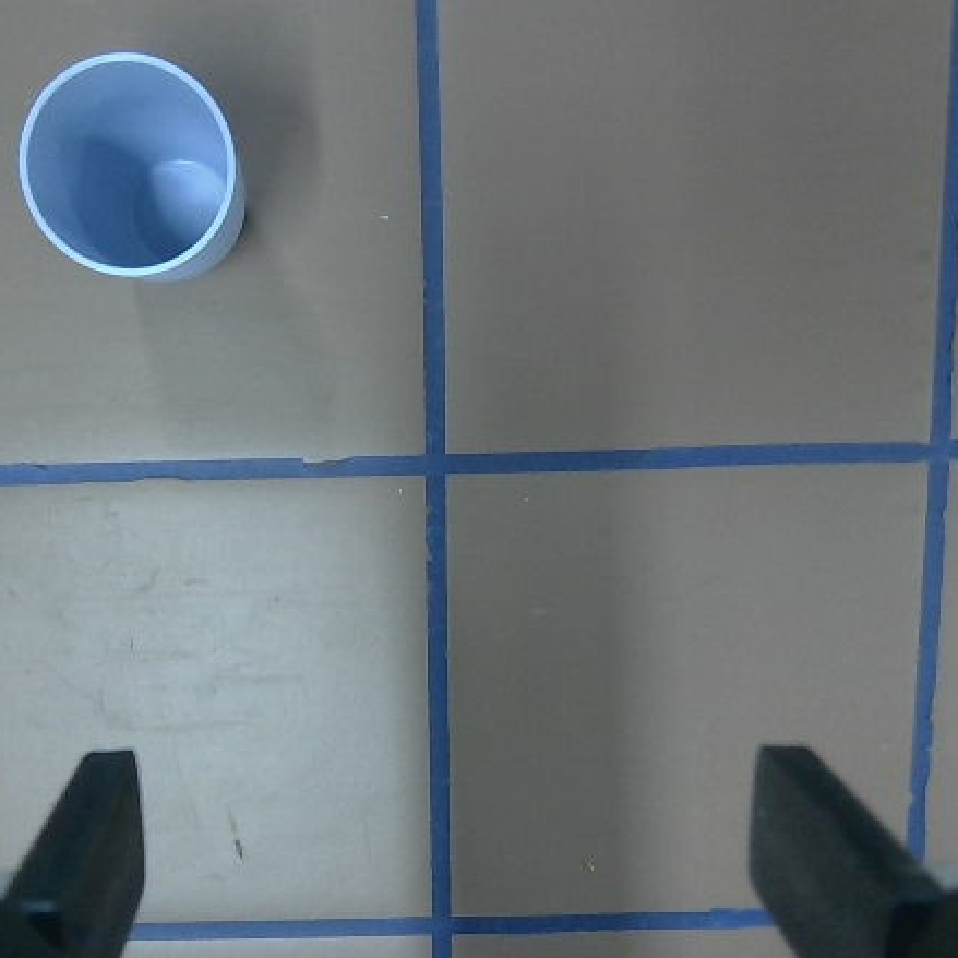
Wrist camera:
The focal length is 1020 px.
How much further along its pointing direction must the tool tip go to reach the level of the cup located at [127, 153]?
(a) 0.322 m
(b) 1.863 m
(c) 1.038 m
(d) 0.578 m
(a) 0.322 m

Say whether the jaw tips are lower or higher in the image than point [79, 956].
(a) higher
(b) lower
(a) higher

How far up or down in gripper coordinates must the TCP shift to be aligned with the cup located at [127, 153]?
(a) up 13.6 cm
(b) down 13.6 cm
(a) up 13.6 cm

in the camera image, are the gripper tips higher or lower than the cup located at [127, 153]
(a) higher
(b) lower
(b) lower

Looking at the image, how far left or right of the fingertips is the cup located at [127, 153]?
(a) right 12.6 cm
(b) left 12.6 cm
(b) left 12.6 cm

